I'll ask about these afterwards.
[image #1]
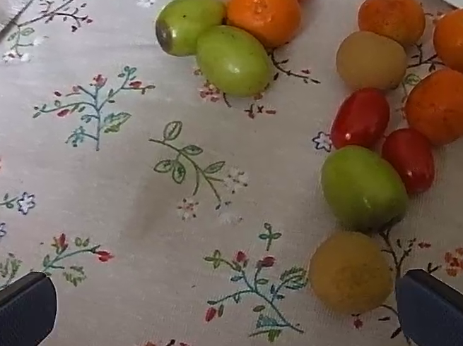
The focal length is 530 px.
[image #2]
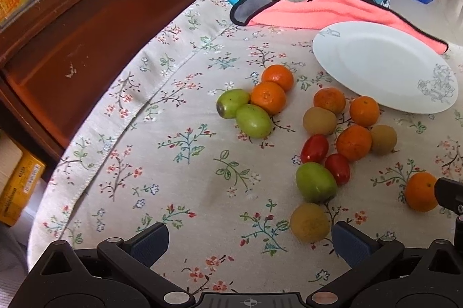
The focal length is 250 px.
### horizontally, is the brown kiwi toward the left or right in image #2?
right

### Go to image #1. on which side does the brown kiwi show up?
right

